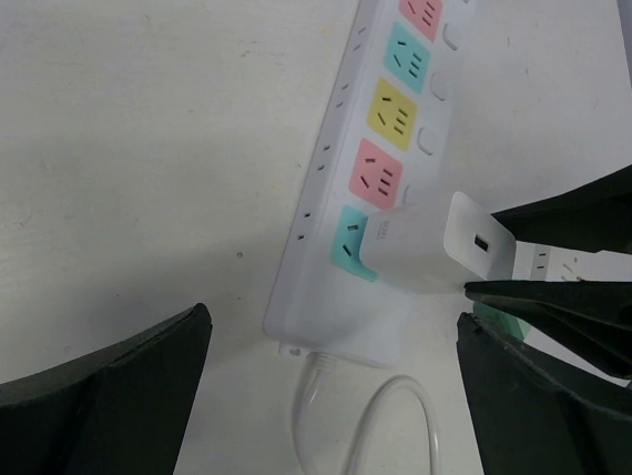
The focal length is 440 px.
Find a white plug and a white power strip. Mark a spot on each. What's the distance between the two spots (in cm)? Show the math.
White plug: at (440, 243), depth ≈ 18.3 cm
White power strip: at (378, 152), depth ≈ 25.2 cm
Gap across the image ≈ 6.1 cm
Depth gap = 25.2 - 18.3 = 6.9 cm
Total distance = sqrt(gap across the image^2 + depth gap^2) = sqrt(6.1^2 + 6.9^2) = 9.2 cm
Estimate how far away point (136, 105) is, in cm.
20.1
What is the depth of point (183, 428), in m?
0.13
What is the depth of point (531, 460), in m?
0.09
